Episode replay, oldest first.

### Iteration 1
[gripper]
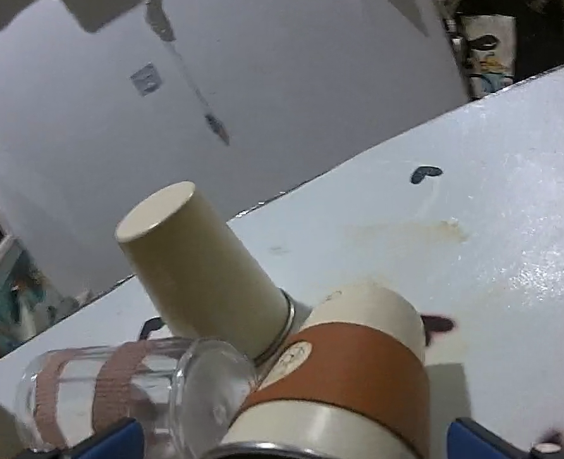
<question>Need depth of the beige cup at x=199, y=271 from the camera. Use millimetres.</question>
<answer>253</answer>
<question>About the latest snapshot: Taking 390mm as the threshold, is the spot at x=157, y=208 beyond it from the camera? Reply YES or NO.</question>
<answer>NO</answer>
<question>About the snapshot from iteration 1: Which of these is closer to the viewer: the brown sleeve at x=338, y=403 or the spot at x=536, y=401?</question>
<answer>brown sleeve at x=338, y=403</answer>

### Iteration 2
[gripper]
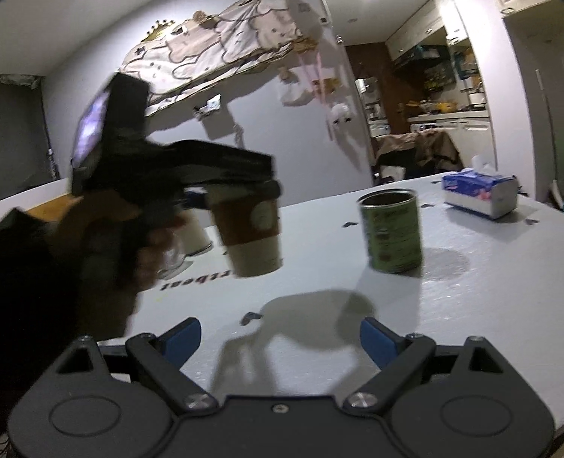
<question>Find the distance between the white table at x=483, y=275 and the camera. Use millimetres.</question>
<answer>235</answer>
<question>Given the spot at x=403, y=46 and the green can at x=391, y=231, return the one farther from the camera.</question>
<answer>spot at x=403, y=46</answer>

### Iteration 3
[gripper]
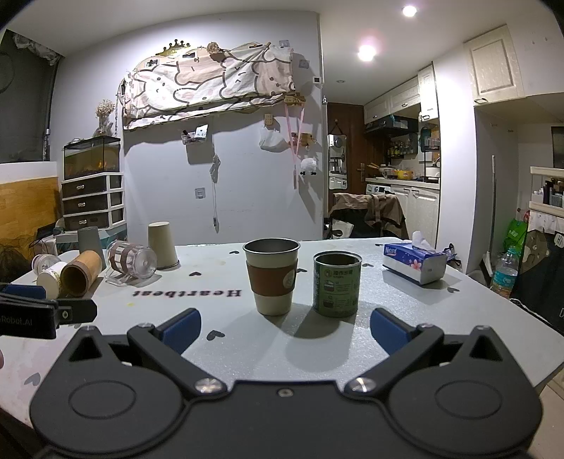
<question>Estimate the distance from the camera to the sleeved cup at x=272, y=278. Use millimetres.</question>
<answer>360</answer>
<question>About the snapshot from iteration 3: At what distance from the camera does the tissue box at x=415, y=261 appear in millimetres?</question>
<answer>457</answer>
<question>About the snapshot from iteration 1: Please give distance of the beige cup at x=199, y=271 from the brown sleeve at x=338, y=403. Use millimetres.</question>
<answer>141</answer>
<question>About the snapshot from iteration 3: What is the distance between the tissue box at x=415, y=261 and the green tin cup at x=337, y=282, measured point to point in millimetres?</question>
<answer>200</answer>
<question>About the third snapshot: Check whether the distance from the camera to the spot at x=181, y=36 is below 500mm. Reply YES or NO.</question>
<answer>NO</answer>
